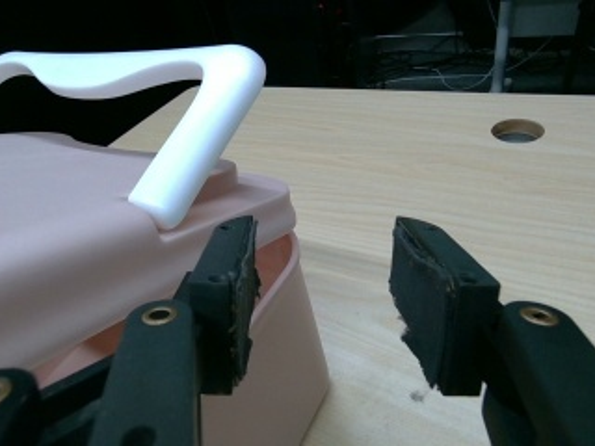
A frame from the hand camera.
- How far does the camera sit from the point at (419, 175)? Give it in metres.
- 0.407 m.
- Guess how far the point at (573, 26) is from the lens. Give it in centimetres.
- 139.0 cm, roughly.
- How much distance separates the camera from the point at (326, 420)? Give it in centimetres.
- Estimated at 24.6 cm.
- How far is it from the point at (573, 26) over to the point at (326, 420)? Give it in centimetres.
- They're about 167.1 cm apart.
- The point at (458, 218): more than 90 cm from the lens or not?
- no
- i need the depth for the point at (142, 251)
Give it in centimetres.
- It's 12.0 cm away.
